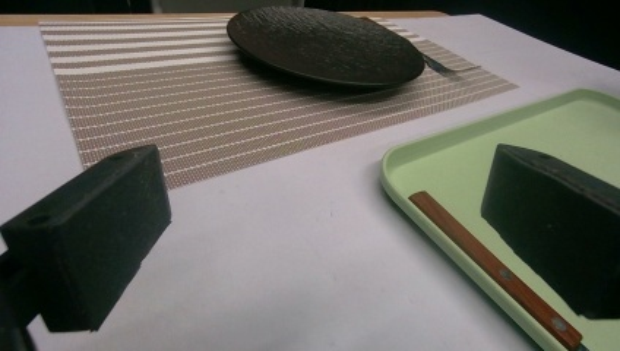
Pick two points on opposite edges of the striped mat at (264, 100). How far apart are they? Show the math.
True span ≈ 42.3 cm
Opposite edges: (66, 107), (500, 92)
Span in the image = √((500 − 66)² + (107 − 92)²) = 434 px
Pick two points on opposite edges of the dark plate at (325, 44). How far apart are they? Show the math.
True span ≈ 20.4 cm
Opposite edges: (226, 26), (424, 66)
Span in the image = √((424 − 226)² + (66 − 26)²) = 202 px
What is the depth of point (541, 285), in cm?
16.8
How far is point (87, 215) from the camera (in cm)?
5.8
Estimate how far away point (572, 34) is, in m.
0.600
